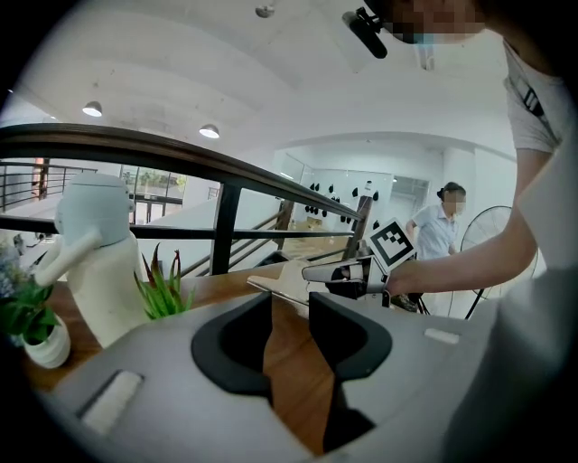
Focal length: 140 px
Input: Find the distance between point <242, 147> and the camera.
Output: 357.4 cm
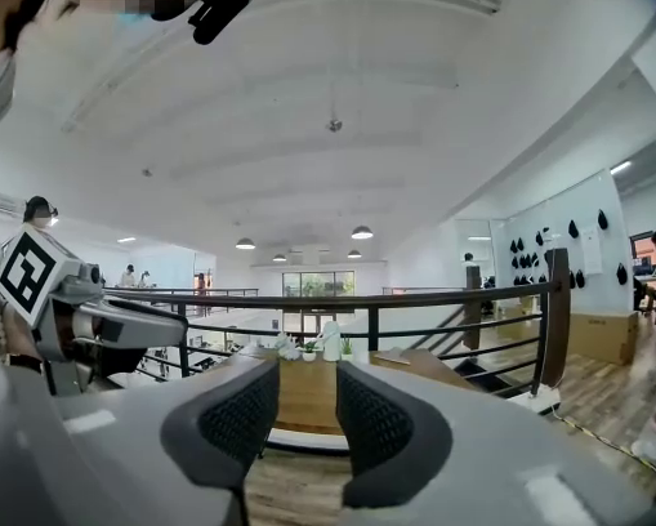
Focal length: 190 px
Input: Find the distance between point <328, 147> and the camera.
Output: 329.0 cm
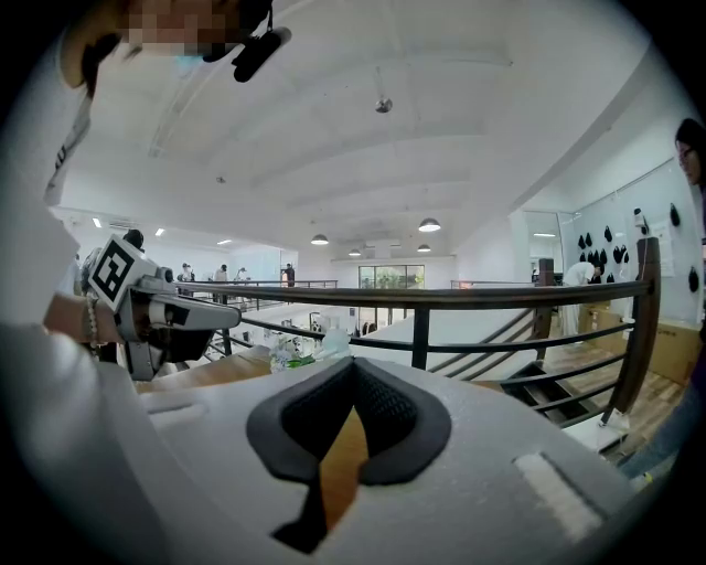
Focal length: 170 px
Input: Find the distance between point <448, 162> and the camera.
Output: 282.4 cm
